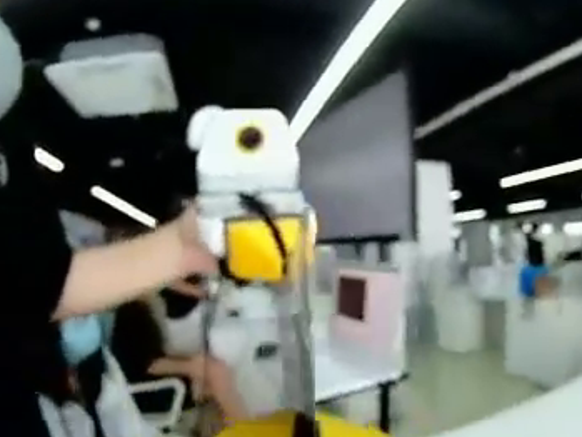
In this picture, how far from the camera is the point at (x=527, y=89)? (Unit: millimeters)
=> It's roughly 2873 millimeters from the lens.
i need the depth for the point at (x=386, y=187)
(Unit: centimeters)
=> About 69.0 centimeters.
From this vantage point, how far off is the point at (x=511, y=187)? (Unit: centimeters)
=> It's about 503.4 centimeters away.
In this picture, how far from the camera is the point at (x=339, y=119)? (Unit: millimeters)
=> It's about 927 millimeters away.
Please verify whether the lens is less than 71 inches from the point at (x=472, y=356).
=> no
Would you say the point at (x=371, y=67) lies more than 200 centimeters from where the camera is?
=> yes
